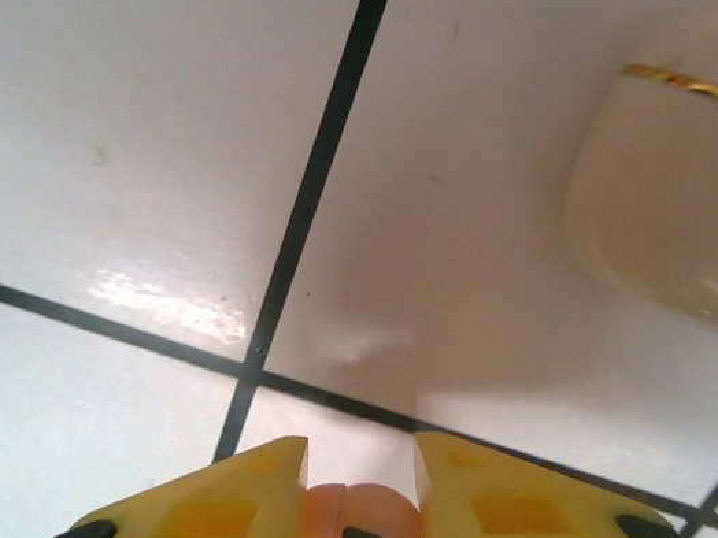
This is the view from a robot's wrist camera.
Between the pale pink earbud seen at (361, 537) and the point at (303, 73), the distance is 7.7 cm.
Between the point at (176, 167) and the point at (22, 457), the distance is 7.6 cm.
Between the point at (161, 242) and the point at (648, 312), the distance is 8.8 cm.
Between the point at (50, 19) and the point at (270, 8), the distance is 3.5 cm.
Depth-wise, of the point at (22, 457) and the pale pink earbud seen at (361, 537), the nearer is the pale pink earbud seen at (361, 537).
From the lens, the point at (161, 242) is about 9.5 cm away.
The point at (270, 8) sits 8.1 cm from the camera.
